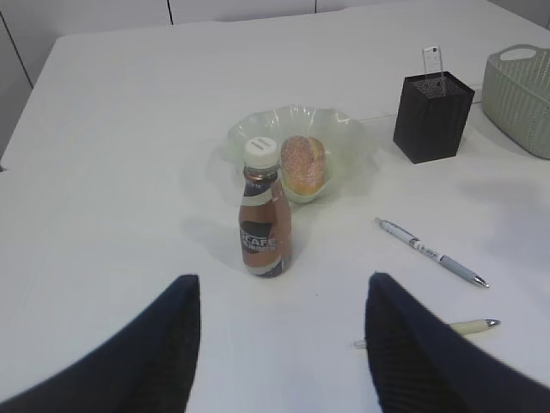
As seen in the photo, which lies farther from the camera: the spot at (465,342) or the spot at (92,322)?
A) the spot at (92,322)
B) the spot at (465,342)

A) the spot at (92,322)

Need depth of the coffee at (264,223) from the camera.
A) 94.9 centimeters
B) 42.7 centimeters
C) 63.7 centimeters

B) 42.7 centimeters

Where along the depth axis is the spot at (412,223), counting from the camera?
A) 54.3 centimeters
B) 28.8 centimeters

A) 54.3 centimeters

